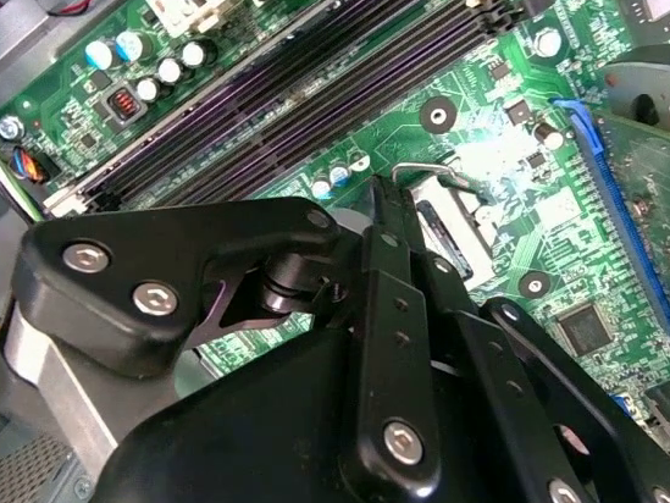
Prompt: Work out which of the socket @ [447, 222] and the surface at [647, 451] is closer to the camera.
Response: The surface at [647, 451].

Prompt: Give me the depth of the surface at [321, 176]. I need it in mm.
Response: The camera is 162 mm from the surface at [321, 176].

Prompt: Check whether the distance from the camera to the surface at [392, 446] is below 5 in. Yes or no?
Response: Yes.

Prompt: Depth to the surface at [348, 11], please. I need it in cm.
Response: 13.5 cm or so.

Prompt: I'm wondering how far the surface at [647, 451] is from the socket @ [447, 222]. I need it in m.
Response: The distance is about 0.092 m.

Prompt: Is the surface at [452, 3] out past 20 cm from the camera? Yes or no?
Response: No.

